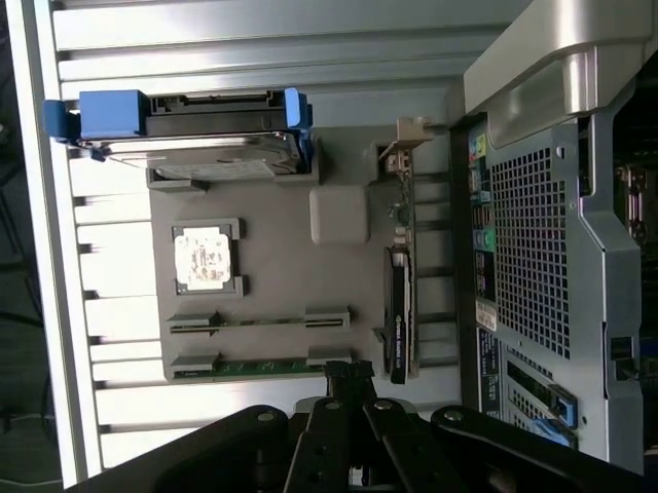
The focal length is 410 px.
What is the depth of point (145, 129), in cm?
18.1
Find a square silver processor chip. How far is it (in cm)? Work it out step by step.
Location: (202, 251)
Edges: (201, 227), (204, 289)
Apparent span = √((204 - 201)² + (289 - 227)²) = 62 px
True span ≈ 5.0 cm
Distance from the camera = focal length · true span / apparent span = 410 · 5.0 / 62 = 33.1 cm
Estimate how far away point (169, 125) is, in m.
0.181
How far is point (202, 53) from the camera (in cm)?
33.1
